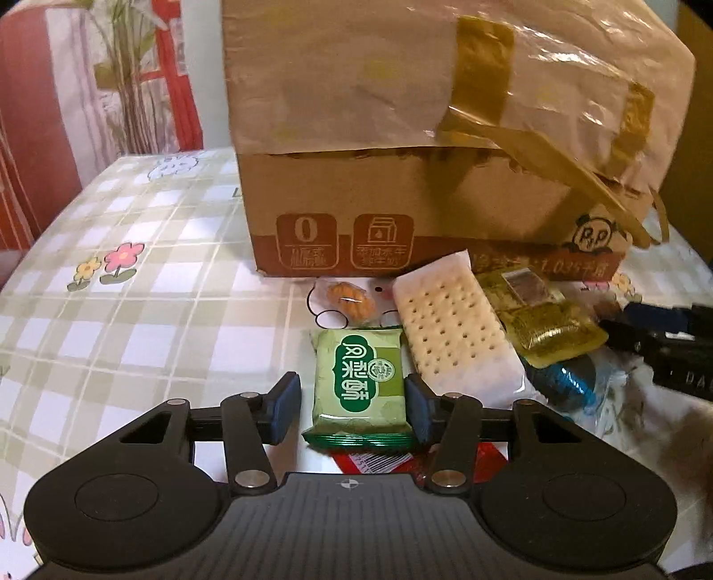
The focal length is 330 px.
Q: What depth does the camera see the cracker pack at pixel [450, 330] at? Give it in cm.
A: ~16 cm
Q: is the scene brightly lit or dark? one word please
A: bright
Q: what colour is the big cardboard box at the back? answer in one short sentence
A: the box is brown.
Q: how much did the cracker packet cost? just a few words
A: can't tell from the photo
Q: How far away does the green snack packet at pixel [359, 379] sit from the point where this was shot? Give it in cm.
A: ~14 cm
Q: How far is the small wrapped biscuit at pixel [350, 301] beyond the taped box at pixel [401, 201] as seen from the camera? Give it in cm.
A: ~3 cm
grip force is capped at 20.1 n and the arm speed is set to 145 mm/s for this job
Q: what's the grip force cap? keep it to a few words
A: 20.1 n
